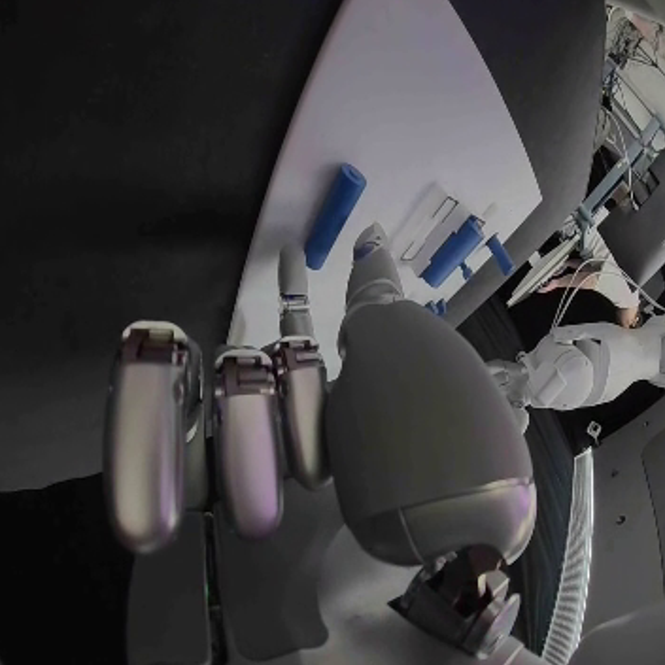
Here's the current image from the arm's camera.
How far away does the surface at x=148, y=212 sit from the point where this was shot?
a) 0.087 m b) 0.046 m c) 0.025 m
a
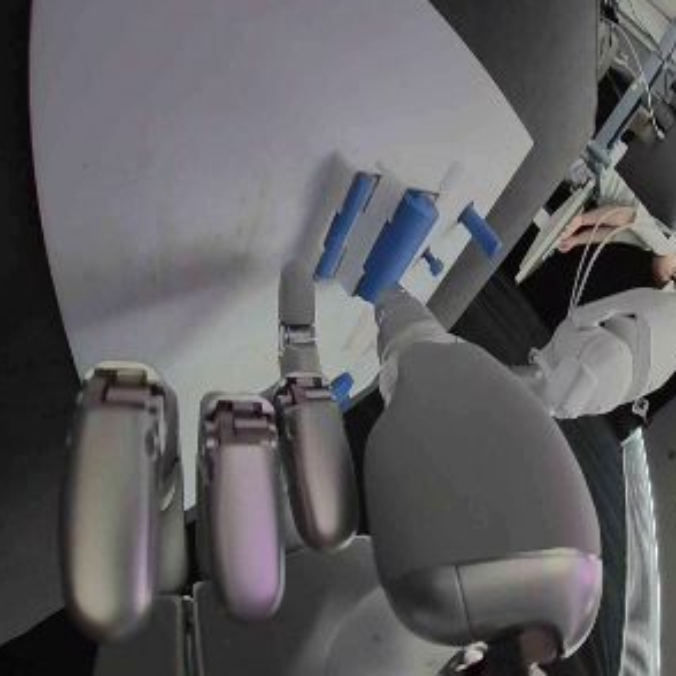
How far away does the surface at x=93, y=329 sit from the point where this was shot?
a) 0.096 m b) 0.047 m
a
